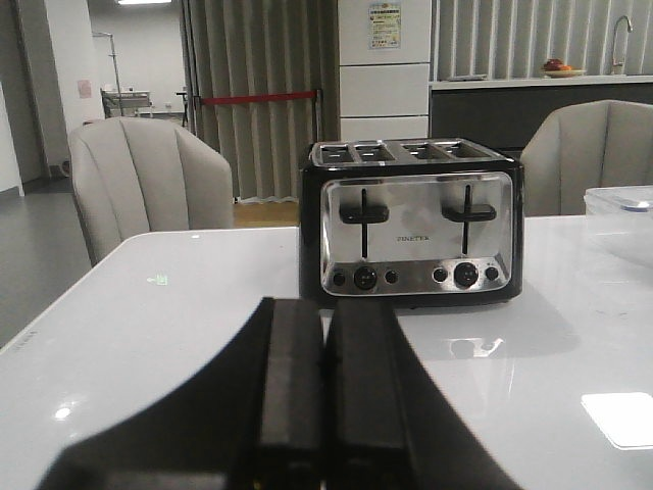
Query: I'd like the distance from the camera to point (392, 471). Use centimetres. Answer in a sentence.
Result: The camera is separated from point (392, 471) by 6.9 centimetres.
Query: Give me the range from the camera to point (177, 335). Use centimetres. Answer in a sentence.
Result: The depth of point (177, 335) is 55.5 centimetres.
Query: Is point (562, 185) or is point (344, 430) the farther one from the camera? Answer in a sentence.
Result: When point (562, 185) and point (344, 430) are compared by camera distance, the farther is point (562, 185).
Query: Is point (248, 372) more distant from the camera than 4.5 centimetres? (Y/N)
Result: Y
